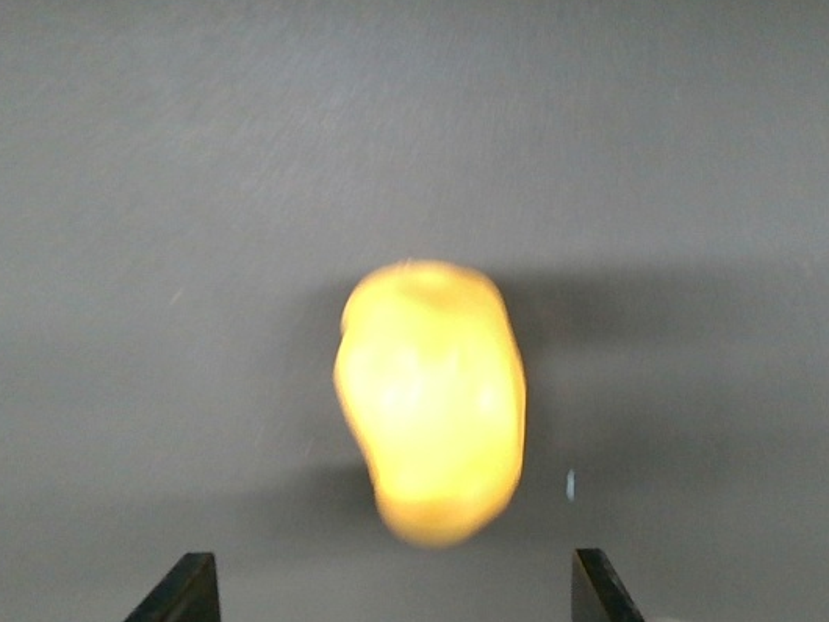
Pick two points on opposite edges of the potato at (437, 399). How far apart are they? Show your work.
Actual size ≈ 6.1 cm
Edge pixels: (349, 428), (523, 372)
Apparent size = √((523 − 349)² + (428 − 372)²) = 183 px
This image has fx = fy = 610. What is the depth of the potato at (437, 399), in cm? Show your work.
Depth = focal length × actual size ÷ apparent size = 610 × 6.1 ÷ 183 = 20.3 cm
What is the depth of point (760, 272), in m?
0.23
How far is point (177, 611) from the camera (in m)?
0.13
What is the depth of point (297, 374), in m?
0.24
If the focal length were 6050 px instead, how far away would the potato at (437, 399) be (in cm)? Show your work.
Depth = focal length × actual size ÷ apparent size = 6050 × 6.1 ÷ 183 = 201.7 cm
